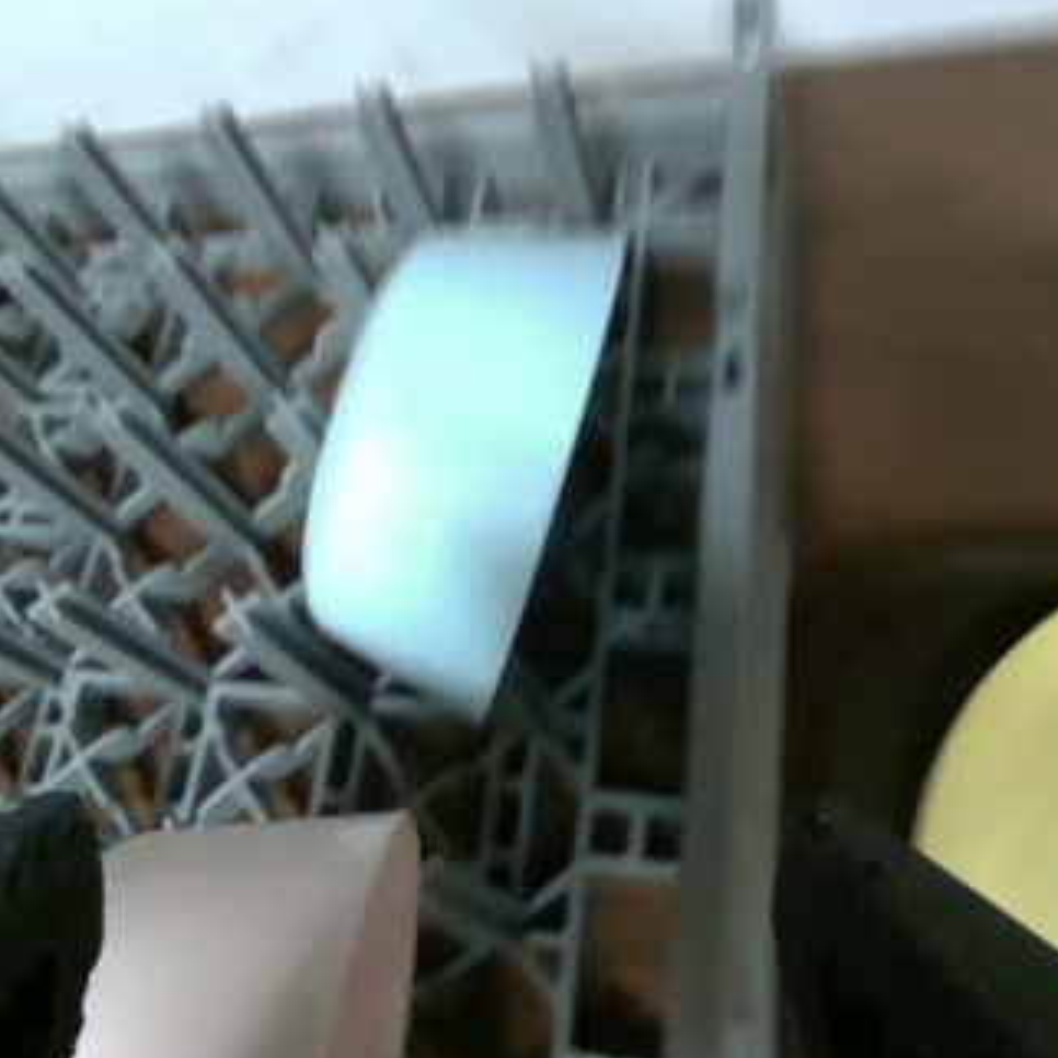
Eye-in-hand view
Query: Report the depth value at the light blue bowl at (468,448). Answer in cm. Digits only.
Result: 20.9
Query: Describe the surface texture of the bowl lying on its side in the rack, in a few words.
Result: Smooth and glossy
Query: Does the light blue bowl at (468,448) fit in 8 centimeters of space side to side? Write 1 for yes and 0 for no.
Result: 1
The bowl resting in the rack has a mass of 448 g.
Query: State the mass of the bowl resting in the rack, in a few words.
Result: 448 g
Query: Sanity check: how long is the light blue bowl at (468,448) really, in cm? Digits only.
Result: 9.8
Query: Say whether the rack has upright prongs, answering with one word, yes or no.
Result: Yes
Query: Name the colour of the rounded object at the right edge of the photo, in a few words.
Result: Pale yellow
